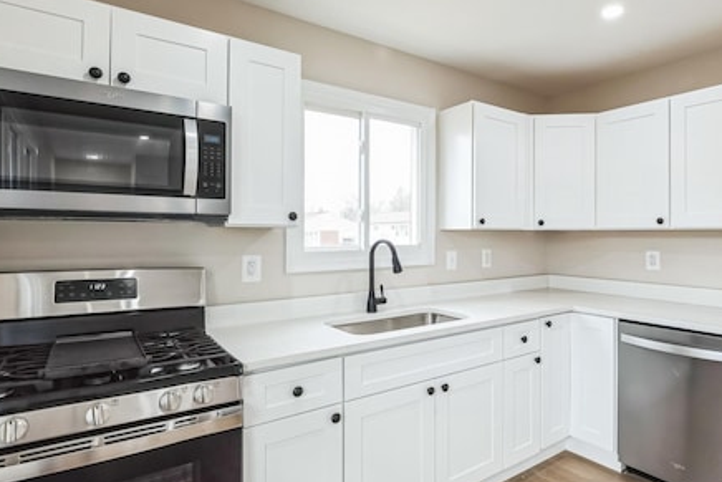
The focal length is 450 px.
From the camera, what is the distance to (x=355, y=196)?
8.78ft

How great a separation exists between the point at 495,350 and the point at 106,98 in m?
2.03

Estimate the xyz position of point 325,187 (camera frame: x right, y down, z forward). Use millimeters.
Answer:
(-181, -306, 2584)

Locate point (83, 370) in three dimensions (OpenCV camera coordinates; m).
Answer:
(-0.81, 0.38, 1.50)

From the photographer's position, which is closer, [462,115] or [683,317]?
[683,317]

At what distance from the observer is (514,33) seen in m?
2.46

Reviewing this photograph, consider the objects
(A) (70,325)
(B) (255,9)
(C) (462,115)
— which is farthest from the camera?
(C) (462,115)

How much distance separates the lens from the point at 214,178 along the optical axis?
187 centimetres

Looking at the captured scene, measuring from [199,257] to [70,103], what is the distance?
0.80 meters

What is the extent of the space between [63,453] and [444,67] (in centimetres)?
275

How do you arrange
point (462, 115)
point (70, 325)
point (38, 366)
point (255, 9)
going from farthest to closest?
point (462, 115) → point (255, 9) → point (70, 325) → point (38, 366)

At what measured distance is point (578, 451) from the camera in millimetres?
2670

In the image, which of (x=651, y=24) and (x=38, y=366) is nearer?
(x=38, y=366)

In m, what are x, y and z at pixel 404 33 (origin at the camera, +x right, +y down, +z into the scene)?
(0.27, -1.20, 2.53)

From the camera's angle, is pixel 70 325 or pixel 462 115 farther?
pixel 462 115

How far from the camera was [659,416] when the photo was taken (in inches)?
85.9

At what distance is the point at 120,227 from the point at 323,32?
1.44m

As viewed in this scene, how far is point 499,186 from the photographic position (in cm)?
284

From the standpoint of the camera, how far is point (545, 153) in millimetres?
2962

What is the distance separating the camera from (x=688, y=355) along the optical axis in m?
2.05

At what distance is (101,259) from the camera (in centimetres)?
200

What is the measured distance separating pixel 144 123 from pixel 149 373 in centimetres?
88

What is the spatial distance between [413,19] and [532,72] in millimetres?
1175
